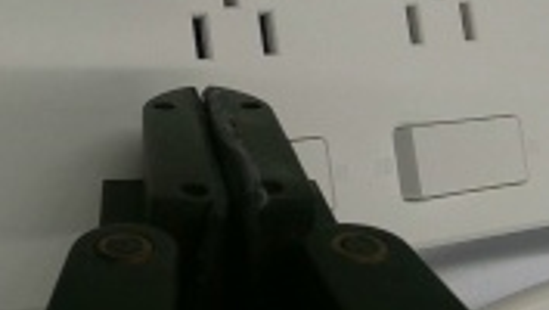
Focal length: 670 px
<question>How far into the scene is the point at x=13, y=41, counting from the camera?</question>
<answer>104 millimetres</answer>
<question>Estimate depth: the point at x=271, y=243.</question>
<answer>77 millimetres</answer>
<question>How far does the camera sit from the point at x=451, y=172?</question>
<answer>137 millimetres</answer>
